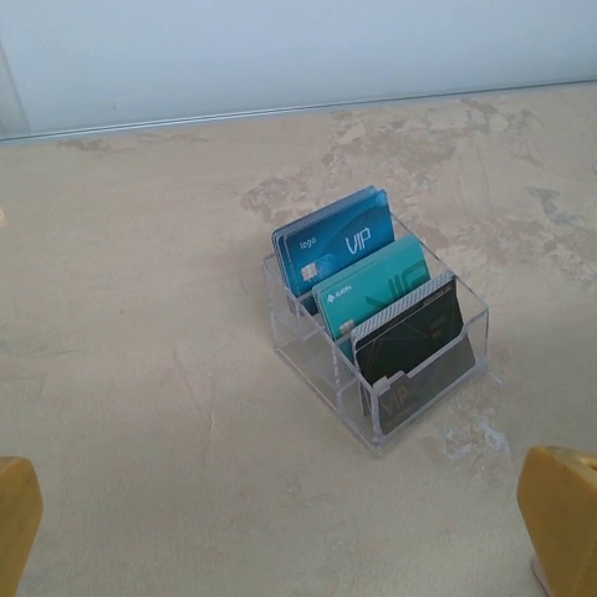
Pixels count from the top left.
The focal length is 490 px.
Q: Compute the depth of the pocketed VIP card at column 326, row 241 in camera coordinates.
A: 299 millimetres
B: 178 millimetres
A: A: 299 millimetres
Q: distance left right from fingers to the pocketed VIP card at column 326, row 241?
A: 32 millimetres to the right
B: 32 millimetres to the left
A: A: 32 millimetres to the right
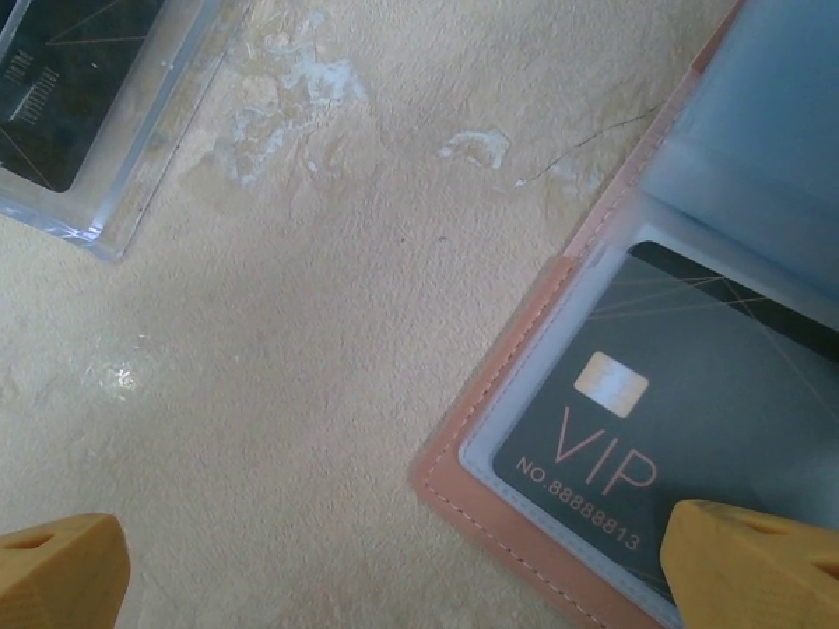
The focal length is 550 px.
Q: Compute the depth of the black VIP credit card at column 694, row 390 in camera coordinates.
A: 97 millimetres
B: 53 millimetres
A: A: 97 millimetres
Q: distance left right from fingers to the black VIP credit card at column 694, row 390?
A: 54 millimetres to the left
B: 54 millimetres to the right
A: B: 54 millimetres to the right
